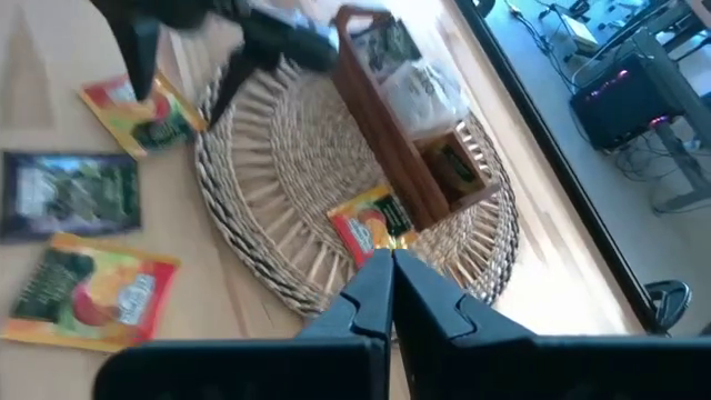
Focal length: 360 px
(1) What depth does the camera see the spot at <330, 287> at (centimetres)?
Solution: 29.9
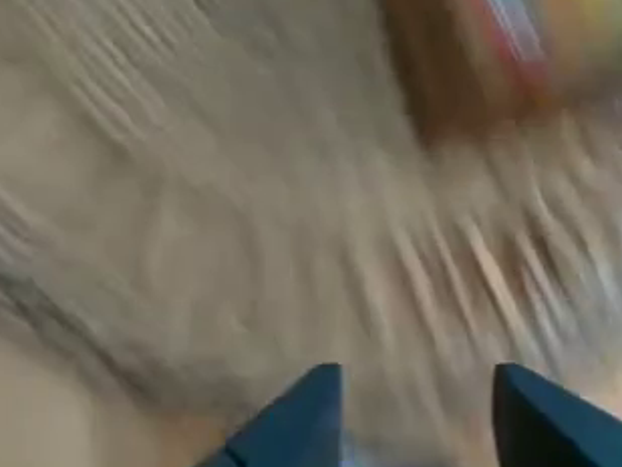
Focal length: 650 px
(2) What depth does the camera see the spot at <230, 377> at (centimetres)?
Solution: 19.4
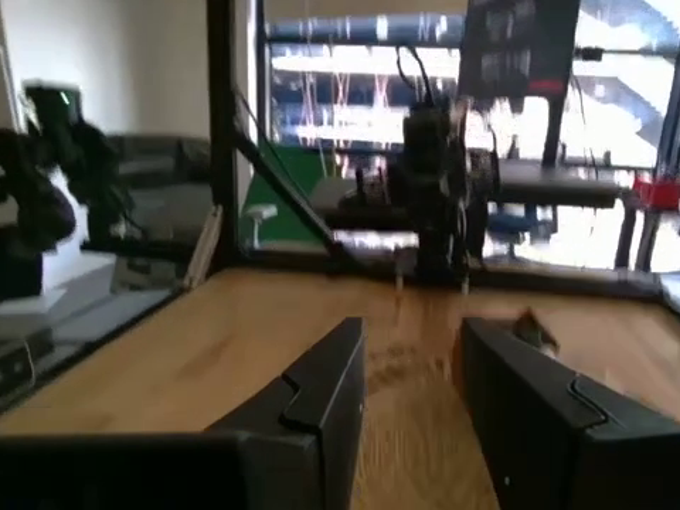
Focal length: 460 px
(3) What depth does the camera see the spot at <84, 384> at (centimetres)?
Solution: 45.5
